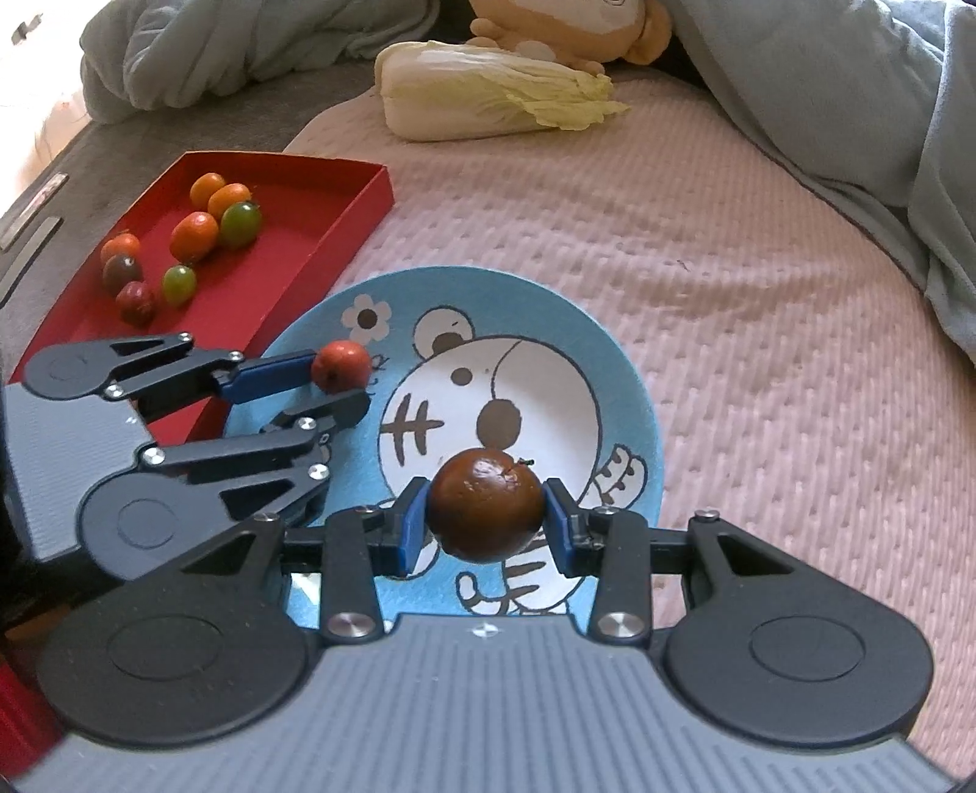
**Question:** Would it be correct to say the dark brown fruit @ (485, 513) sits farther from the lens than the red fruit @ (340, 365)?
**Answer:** no

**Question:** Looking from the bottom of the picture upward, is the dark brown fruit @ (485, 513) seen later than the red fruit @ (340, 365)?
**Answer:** no

